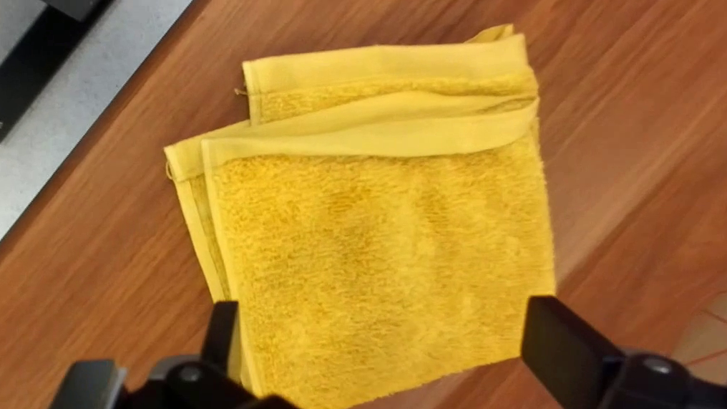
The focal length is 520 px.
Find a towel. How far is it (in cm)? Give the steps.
Location: (393, 229)
Opposite edges: (200, 264), (542, 162)
Apparent span = √((542 − 200)² + (264 − 162)²) = 357 px
Real span ≈ 18.4 cm
Distance from the camera = focal length × real span ÷ apparent span = 520 × 18.4 ÷ 357 = 26.8 cm
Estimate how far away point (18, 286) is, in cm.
26.5
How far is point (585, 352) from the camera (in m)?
0.129
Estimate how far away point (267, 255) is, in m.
0.268
